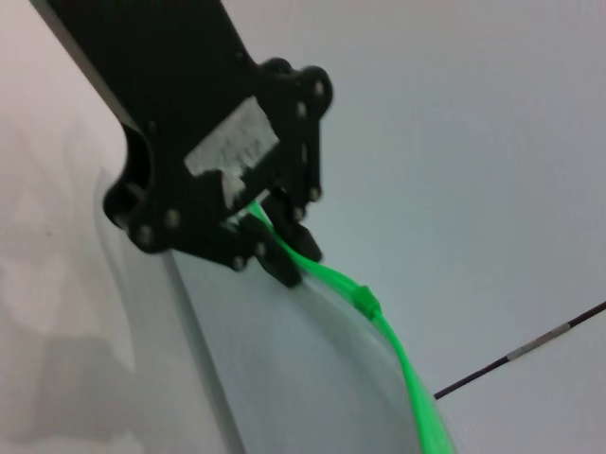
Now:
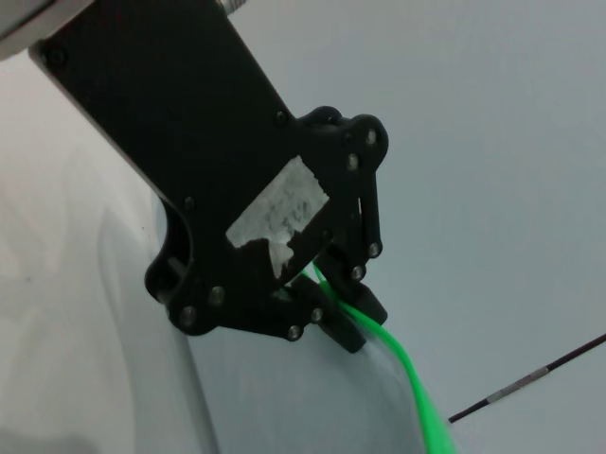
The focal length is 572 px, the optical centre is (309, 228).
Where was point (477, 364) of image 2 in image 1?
[497, 322]
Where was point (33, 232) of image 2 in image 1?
[51, 185]
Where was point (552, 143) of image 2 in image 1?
[578, 95]
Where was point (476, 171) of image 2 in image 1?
[498, 126]
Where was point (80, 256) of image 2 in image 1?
[99, 211]
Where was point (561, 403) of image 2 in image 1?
[583, 359]
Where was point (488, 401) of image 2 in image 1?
[507, 358]
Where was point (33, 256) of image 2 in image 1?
[52, 209]
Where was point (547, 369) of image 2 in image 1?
[569, 325]
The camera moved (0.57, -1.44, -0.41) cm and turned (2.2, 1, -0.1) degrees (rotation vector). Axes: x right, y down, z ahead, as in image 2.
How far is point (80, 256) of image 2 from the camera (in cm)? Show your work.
In image 1: (99, 211)
Lens distortion: small
Without the rotation = (99, 211) rotated by (-2.2, -1, 0.1) degrees = (88, 233)
Parallax in y = 233 - 256 = -23 px
Pixels from centre = 233 - 228 = 5 px
Depth = (focal length × move down - pixels from centre × move ahead) / parallax = (572 × (-1.44) - 5 × (-0.41)) / (-23) = (-823.68 - (-2.05)) / (-23) = -821.63 / (-23) = 35.7 cm
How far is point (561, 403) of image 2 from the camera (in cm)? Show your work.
In image 1: (583, 359)
Lens distortion: small
Without the rotation = (583, 359) rotated by (-2.2, -1, 0.1) degrees = (573, 382)
Parallax in y = 382 - 403 = -21 px
Pixels from centre = 382 - 228 = 154 px
Depth = (focal length × move down - pixels from centre × move ahead) / parallax = (572 × (-1.44) - 154 × (-0.41)) / (-21) = (-823.68 - (-63.14)) / (-21) = -760.54 / (-21) = 36.2 cm
